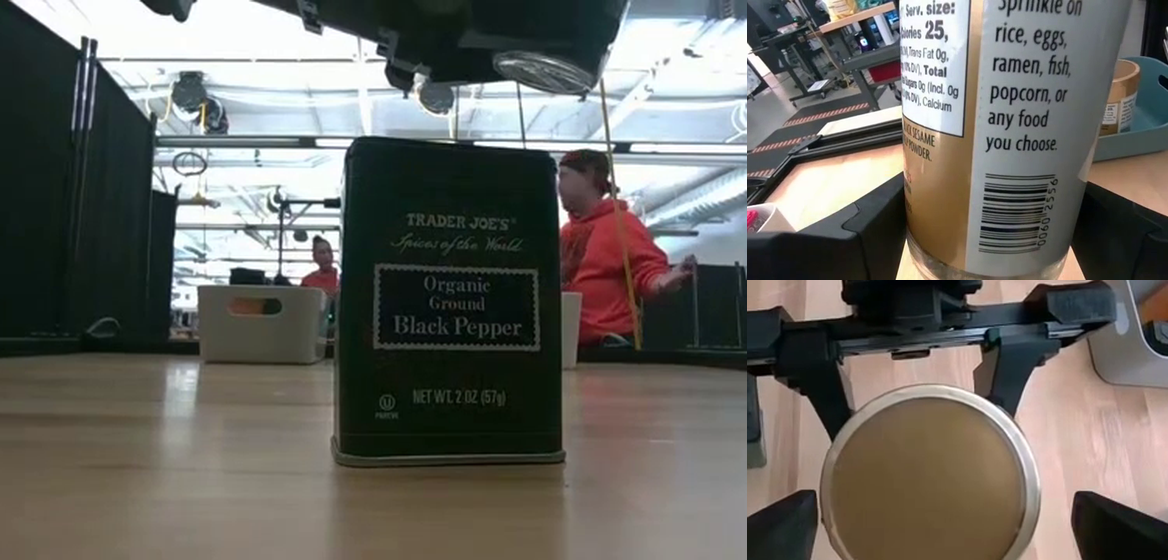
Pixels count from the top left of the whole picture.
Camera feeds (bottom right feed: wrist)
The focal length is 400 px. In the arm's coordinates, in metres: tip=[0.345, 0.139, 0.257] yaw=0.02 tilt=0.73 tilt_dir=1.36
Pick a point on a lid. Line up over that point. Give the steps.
Lid: pixel (930, 495)
Spot straight below the gripper: (947, 504)
Error right in the picture ≈ -0.005 m
Error up in the picture ≈ 0.002 m
Picture right, in the arm's axes = (cos(yaw), sin(yaw)) = (cos(0.02), sin(0.02)) = (1.000, 0.020)
Picture up, in the arm's axes = (-sin(yaw), cos(yaw)) = (-0.020, 1.000)
Move = error right · picture right + error up · picture up = -0.005 · (1.000, 0.020) + 0.002 · (-0.020, 1.000) = (-0.005, 0.002) m
Target = tip + move = (0.345, 0.139) + (-0.005, 0.002) = (0.340, 0.141) m
Length of the move = √((-0.005)² + 0.002²) = 0.005 m
Lined up to begin with (within 0.02 m)? 0.005 < 0.02, so yes
